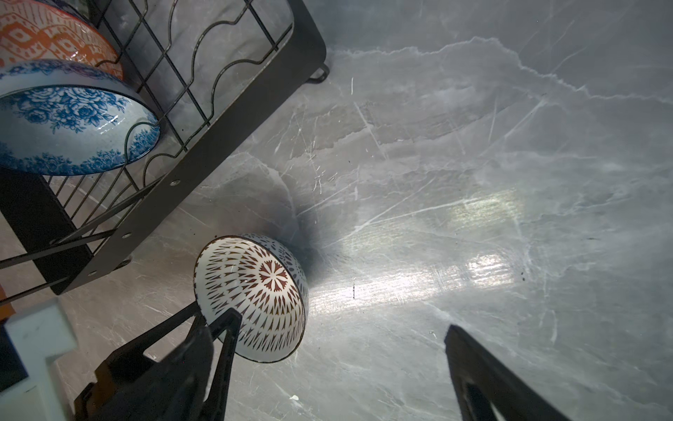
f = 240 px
Where is the blue-white floral bowl at (71, 111) relative to my fingertips, in my own frame?
A: 25 centimetres left, 6 centimetres up and 18 centimetres forward
B: 25 centimetres right, 6 centimetres down and 18 centimetres forward
C: 25 centimetres left, 6 centimetres down and 18 centimetres forward
D: 25 centimetres right, 6 centimetres up and 18 centimetres forward
A
How deep is the white-black lattice bowl at (249, 274) relative to the fingertips, in the gripper's pointing direction?
A: 53 centimetres
B: 27 centimetres
C: 13 centimetres
C
Figure out whether the white-black lattice bowl at (249, 274) lies left or right of the hand.
A: right
B: left
B
